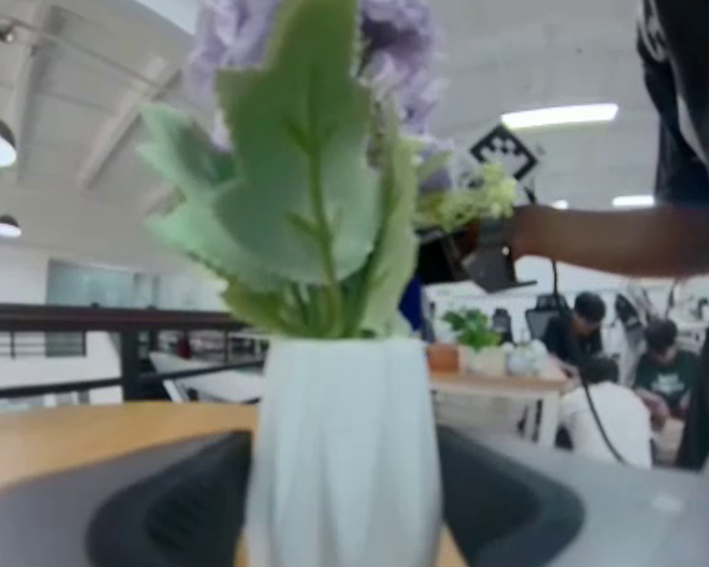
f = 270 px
Operator: Compute the depth of the spot at (495,231) in camera coordinates. Give it in mm. Just the number.
Robot: 227
Operator: What distance is the spot at (489,278) from the camera at? Give it in mm. Just the number.
Robot: 255
Operator: How far is the spot at (520,159) from me, looking through this camera? Give it in mm. Just the number.
Robot: 225
